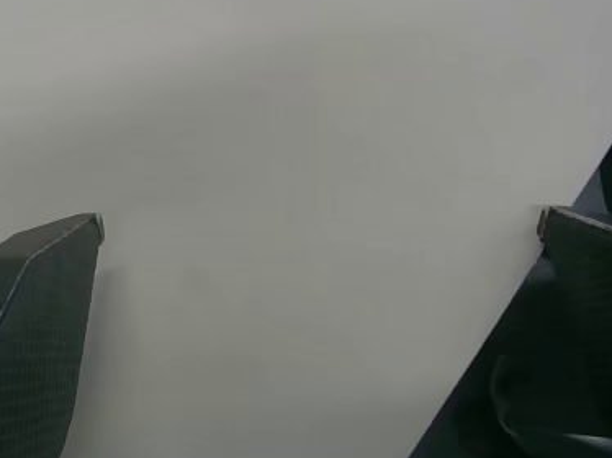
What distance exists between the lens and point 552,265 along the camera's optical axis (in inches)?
3.88

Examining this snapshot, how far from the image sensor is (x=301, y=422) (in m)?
0.098

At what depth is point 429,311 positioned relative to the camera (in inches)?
4.07

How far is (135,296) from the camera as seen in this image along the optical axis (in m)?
0.104

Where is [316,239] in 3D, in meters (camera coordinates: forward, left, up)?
(0.105, -0.002, -0.002)

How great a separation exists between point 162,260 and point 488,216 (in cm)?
5.3

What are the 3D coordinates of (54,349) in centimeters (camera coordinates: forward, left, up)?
(7.7, 3.1, -1.5)

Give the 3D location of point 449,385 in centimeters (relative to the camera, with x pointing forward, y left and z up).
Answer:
(10.1, -2.1, -2.3)

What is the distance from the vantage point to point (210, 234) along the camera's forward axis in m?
0.106

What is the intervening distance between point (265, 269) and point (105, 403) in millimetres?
32

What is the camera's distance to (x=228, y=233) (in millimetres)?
106

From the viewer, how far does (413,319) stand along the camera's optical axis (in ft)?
0.337

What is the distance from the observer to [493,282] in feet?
0.345

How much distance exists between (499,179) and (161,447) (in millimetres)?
68

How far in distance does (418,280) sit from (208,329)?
0.034 metres

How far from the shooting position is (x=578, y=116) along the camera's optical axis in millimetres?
113
